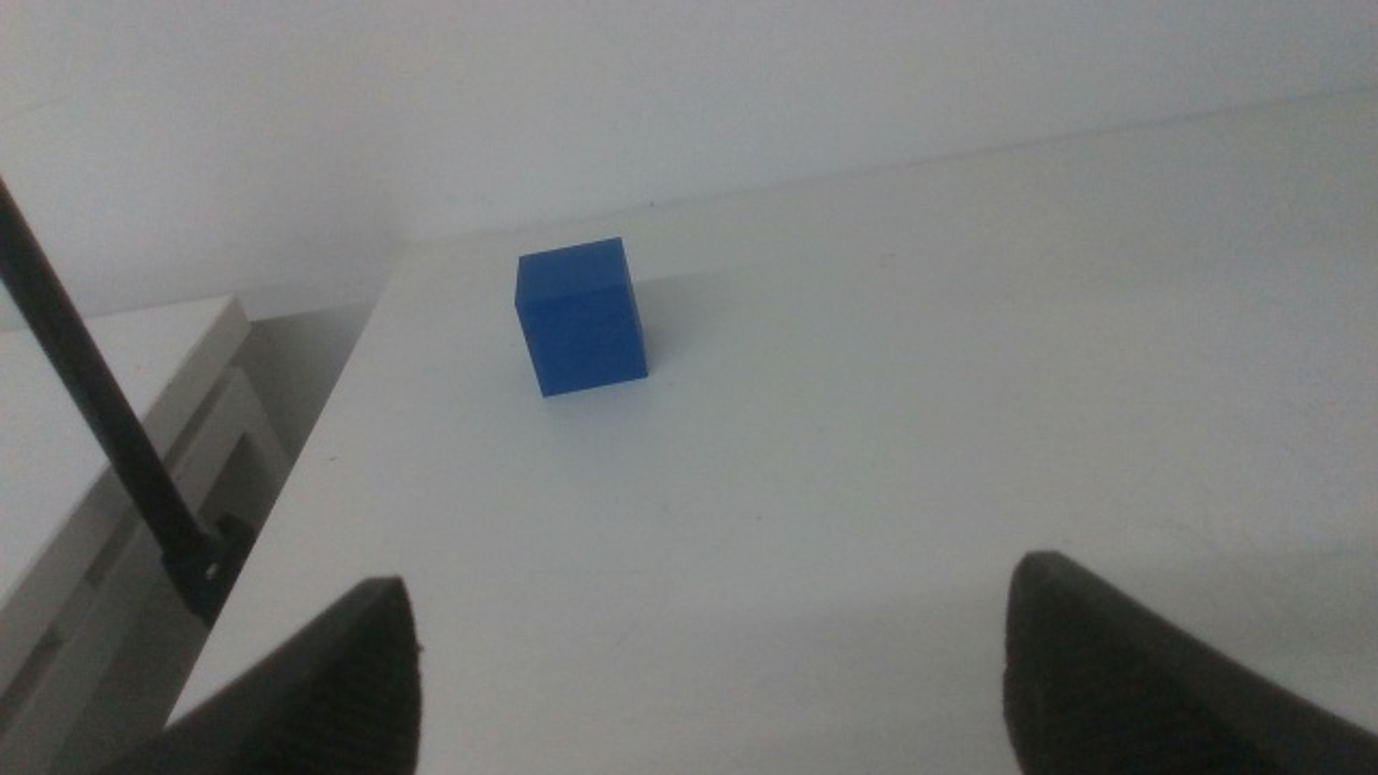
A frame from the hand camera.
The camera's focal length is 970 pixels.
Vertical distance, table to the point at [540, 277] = 5.2 cm.
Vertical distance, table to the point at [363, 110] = 9.3 cm.
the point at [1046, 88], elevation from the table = 3.5 cm.
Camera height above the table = 23.0 cm.
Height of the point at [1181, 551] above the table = 0.0 cm.
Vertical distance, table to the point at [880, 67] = 6.5 cm.
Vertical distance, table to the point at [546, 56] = 10.5 cm.
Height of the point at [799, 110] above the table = 4.8 cm.
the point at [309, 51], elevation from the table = 13.1 cm.
